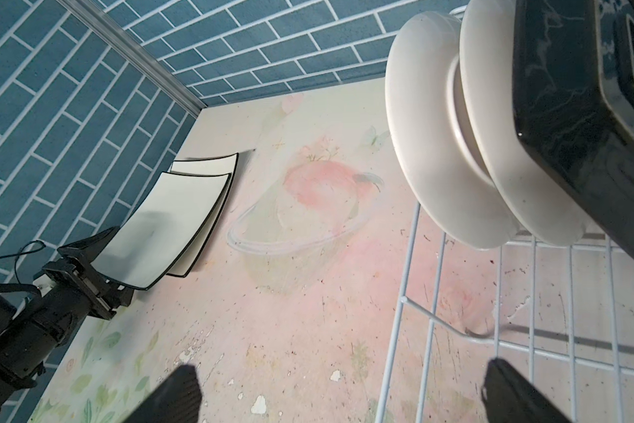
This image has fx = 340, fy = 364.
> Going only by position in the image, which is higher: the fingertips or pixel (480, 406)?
In the image, the fingertips appear higher than pixel (480, 406).
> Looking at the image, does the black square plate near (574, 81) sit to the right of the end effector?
Yep
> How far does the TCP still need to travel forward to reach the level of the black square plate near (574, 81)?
Estimated 9.5 cm.
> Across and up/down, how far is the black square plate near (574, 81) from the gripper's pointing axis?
Move 10.9 cm right and 5.8 cm up.
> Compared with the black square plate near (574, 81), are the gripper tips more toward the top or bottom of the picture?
The gripper tips are closer to the bottom edge than the black square plate near (574, 81).
